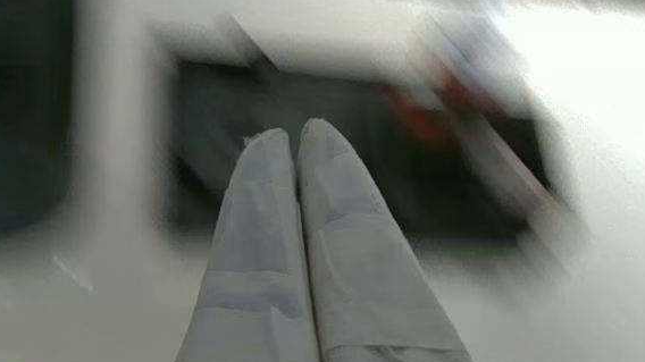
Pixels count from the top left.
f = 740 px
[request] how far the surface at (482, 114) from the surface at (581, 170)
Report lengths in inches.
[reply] About 7.0 inches.
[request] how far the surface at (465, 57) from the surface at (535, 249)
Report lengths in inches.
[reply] About 7.6 inches.
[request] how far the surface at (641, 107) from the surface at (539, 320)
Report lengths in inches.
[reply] About 14.5 inches.
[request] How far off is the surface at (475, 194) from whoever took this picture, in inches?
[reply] About 26.7 inches.
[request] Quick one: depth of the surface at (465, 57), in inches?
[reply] About 27.6 inches.
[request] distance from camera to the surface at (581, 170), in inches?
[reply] About 32.5 inches.
